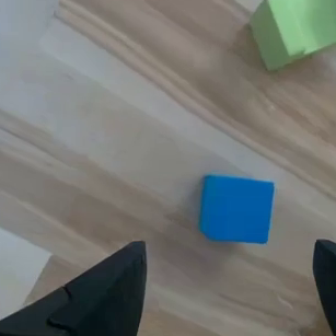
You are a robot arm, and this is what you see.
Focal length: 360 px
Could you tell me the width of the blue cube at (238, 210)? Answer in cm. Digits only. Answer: 3.5
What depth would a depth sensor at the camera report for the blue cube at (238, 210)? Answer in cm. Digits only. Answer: 17.0
